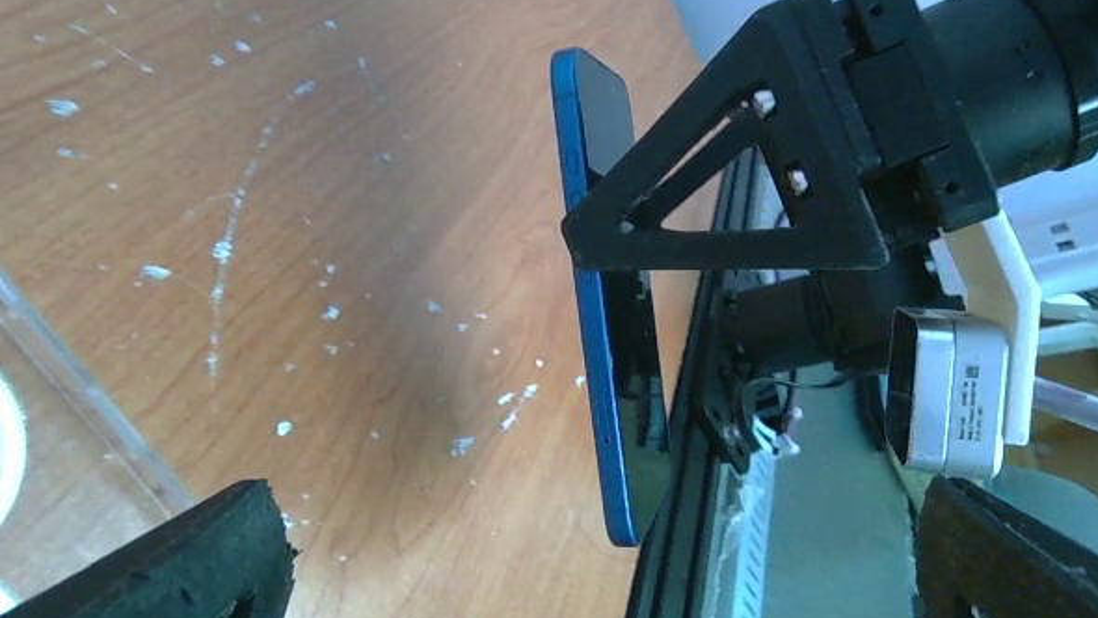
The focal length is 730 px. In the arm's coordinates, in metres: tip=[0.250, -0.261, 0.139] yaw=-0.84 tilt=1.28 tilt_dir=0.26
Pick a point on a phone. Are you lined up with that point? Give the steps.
Phone: at (605, 295)
Spot straight below the gripper: (87, 607)
Gap right in the picture ≈ 0.065 m
Gap up in the picture ≈ 0.081 m
Picture right, in the arm's axes = (cos(yaw), sin(yaw)) = (cos(-0.84), sin(-0.84)) = (0.667, -0.745)
Picture up, in the arm's axes = (-sin(yaw), cos(yaw)) = (0.745, 0.667)
Move = gap right × picture right + gap up × picture up = 0.065 × (0.667, -0.745) + 0.081 × (0.745, 0.667) = (0.104, 0.006) m
Target = tip + move = (0.250, -0.261) + (0.104, 0.006) = (0.354, -0.255) m
Length of the move = √(0.104² + 0.006²) = 0.104 m
Lined up (within 0.02 m)? 0.104 ≥ 0.02, so no
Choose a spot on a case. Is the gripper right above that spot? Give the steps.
Case: at (75, 427)
Spot straight below the gripper: (87, 607)
Gap right in the picture ≈ -0.016 m
Gap up in the picture ≈ 0.036 m
Picture right, in the arm's axes = (cos(yaw), sin(yaw)) = (cos(-0.84), sin(-0.84)) = (0.667, -0.745)
Picture up, in the arm's axes = (-sin(yaw), cos(yaw)) = (0.745, 0.667)
Move = gap right × picture right + gap up × picture up = -0.016 × (0.667, -0.745) + 0.036 × (0.745, 0.667) = (0.016, 0.036) m
Target = tip + move = (0.250, -0.261) + (0.016, 0.036) = (0.266, -0.225) m
Length of the move = √(0.016² + 0.036²) = 0.039 m
Lined up (within 0.02 m)? 0.039 ≥ 0.02, so no
